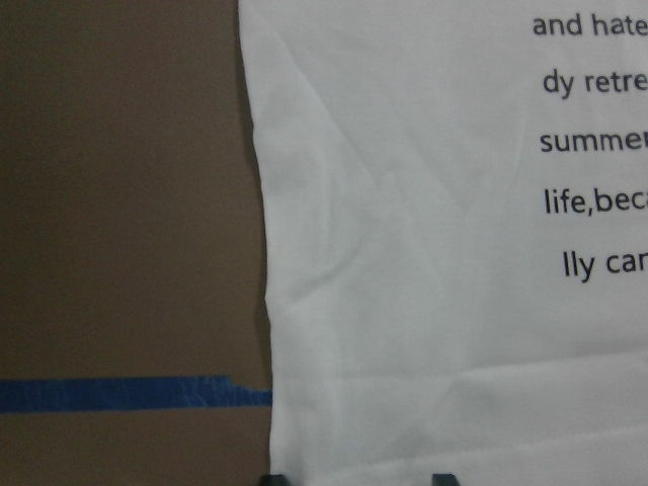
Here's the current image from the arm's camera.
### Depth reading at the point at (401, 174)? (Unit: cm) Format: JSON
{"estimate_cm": 16.3}

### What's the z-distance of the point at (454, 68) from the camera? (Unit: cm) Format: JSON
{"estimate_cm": 16.9}

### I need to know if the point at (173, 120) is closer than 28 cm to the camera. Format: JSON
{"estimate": true}

